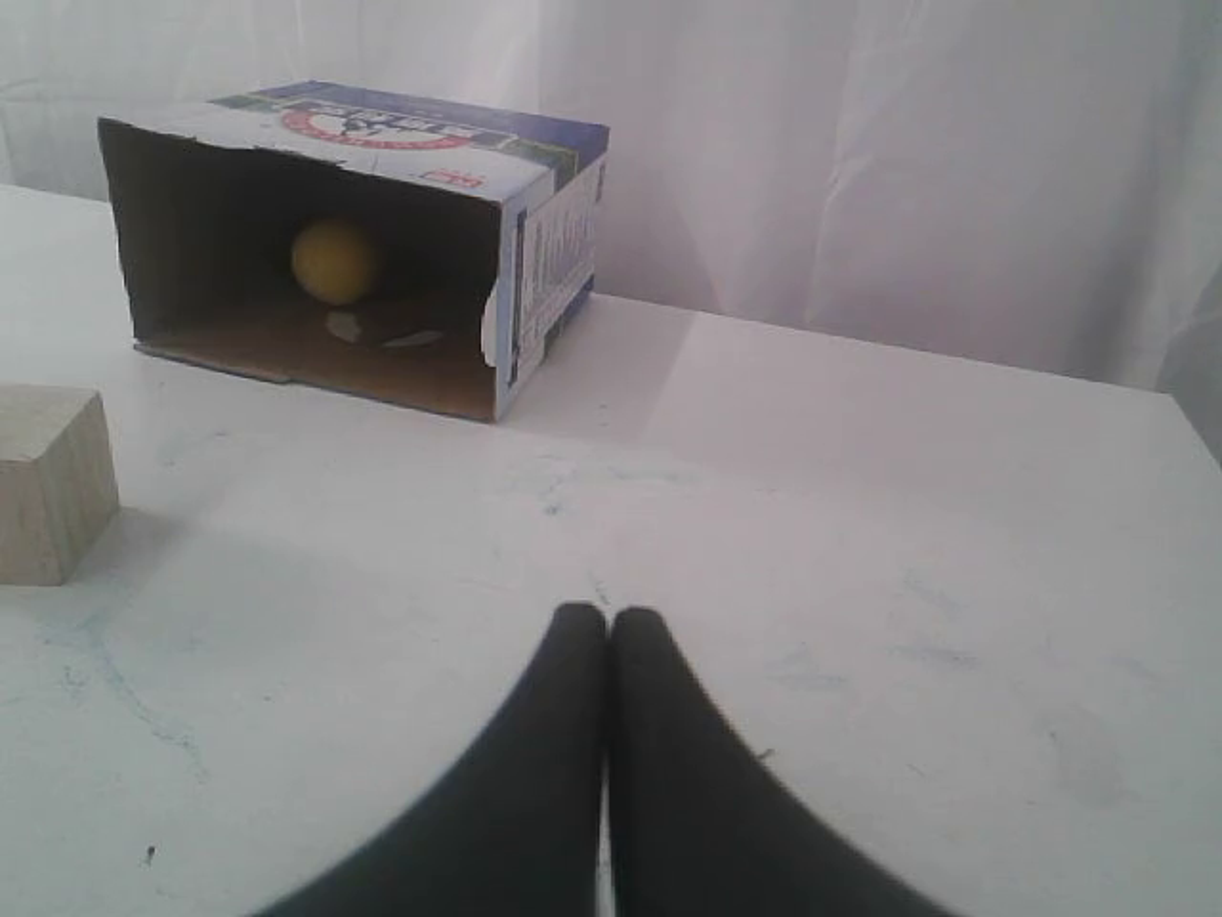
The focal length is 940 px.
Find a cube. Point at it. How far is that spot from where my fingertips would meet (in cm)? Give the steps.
Where the fingertips would meet: pixel (604, 669), depth: about 12.0 cm
Cube: pixel (48, 484), depth: about 37.8 cm
Ahead = object depth - fingertip depth = 37.8 - 12.0 = 25.8 cm
Right of the fingertips: about -22.2 cm
Down from the fingertips: about -0.6 cm
Total distance = sqrt(ahead^2 + right^2 + down^2) = sqrt(25.8^2 + (-22.2)^2 + (-0.6)^2) = 34.0 cm
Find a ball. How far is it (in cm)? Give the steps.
Pixel: (335, 260)
Edge pixels: (291, 263), (377, 263)
Apparent size = 377 - 291 = 86 px
Physical size: about 6.0 cm
Depth = focal length * physical size / apparent size = 940 * 6.0 / 86 = 65.6 cm
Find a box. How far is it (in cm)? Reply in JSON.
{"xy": [545, 237], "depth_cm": 57.3}
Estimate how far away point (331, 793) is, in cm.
32.2
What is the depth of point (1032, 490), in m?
0.549
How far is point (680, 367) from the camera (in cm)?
65.5
